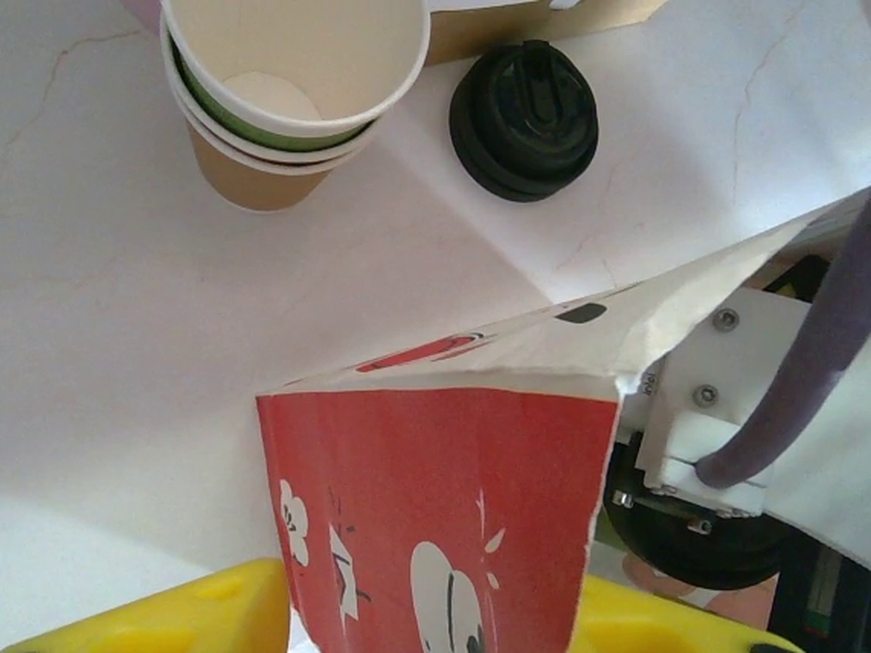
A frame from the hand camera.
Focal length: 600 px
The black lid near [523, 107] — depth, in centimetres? ~33 centimetres
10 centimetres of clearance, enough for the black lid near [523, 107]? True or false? true
